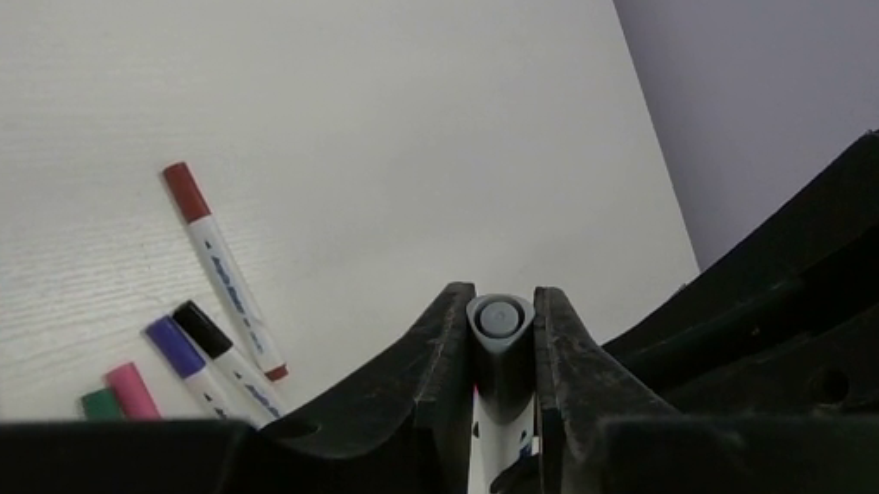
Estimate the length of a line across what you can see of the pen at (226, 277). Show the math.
Real span ~ 12.2 cm
Endpoints: (170, 167), (278, 379)
Apparent span = sqrt((278 - 170)**2 + (379 - 167)**2) = 238 px
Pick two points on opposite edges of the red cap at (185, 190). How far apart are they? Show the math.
Real span ~ 3.0 cm
Endpoints: (172, 164), (199, 218)
Apparent span = sqrt((199 - 172)**2 + (218 - 164)**2) = 60 px
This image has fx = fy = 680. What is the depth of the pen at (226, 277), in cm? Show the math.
Depth = focal length * real span / apparent span = 680 * 12.2 / 238 = 34.9 cm
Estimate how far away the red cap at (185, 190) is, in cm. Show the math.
Depth = focal length * real span / apparent span = 680 * 3.0 / 60 = 34.0 cm
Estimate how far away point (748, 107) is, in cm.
74.2
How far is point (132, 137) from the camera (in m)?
0.33
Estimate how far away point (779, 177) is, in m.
0.73
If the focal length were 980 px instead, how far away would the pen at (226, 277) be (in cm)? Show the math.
Depth = focal length * real span / apparent span = 980 * 12.2 / 238 = 50.2 cm
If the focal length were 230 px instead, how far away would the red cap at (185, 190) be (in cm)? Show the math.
Depth = focal length * real span / apparent span = 230 * 3.0 / 60 = 11.5 cm
